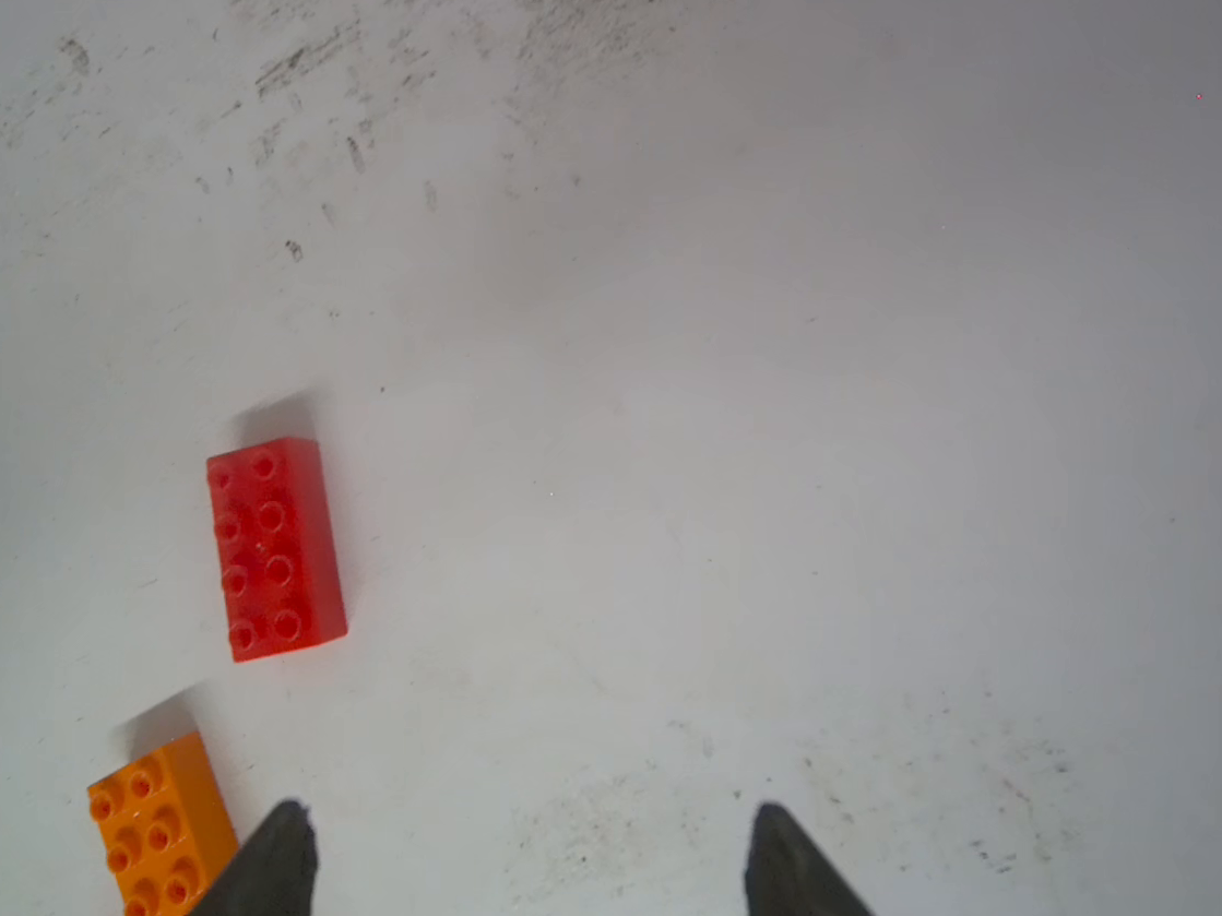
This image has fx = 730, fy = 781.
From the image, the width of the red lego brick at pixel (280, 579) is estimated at 3.7 centimetres.
